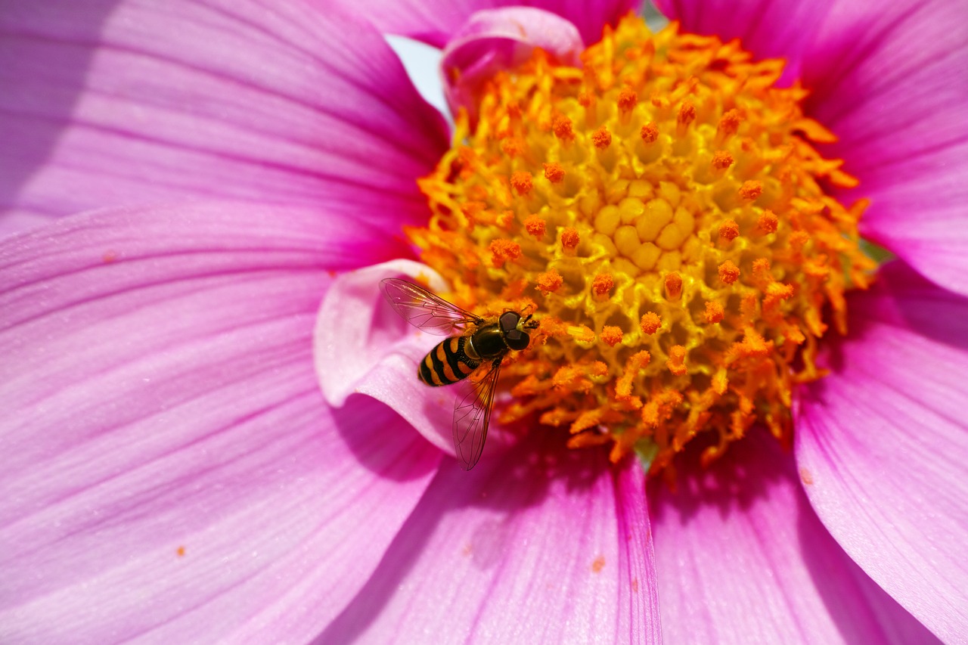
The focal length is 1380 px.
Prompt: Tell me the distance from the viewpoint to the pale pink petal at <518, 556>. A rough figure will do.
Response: 3 in.

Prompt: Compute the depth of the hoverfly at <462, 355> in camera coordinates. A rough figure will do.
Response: 3 in.

